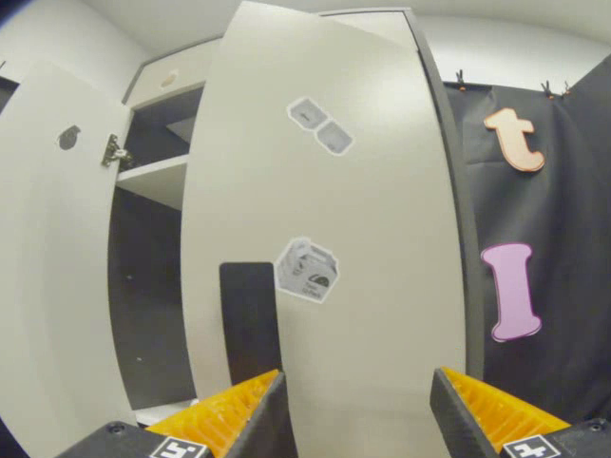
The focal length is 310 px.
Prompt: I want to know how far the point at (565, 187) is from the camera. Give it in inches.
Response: The camera is 28.7 in from the point at (565, 187).

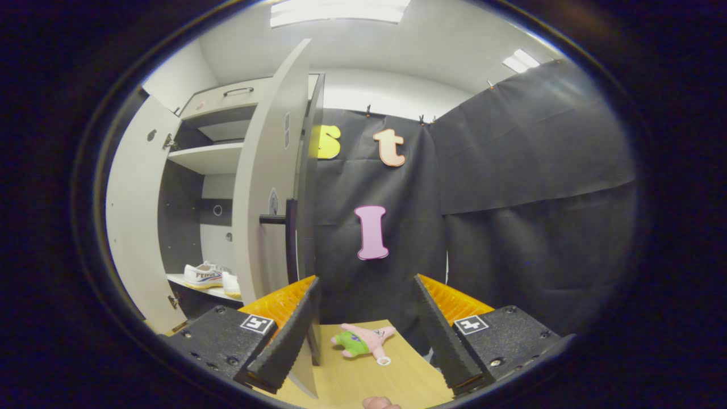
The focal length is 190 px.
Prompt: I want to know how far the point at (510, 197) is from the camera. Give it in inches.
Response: The camera is 24.2 in from the point at (510, 197).

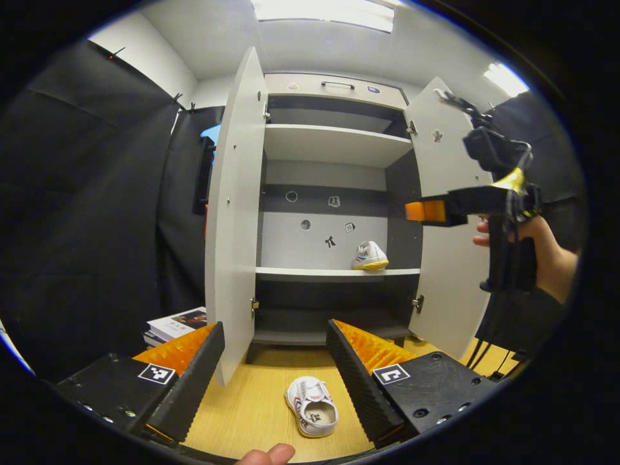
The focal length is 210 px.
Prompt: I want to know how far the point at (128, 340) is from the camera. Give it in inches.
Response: The camera is 20.8 in from the point at (128, 340).

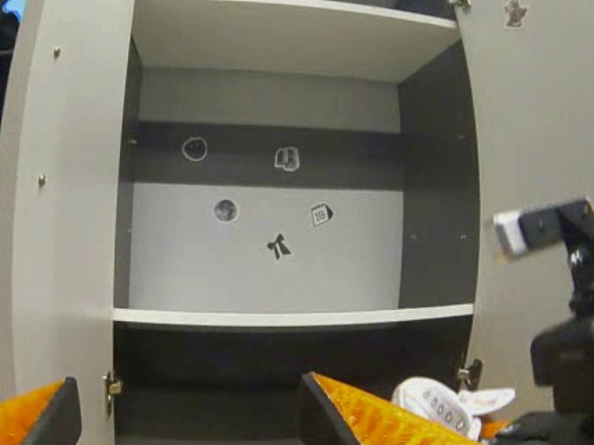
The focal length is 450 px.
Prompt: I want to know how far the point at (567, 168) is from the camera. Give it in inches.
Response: The camera is 15.0 in from the point at (567, 168).

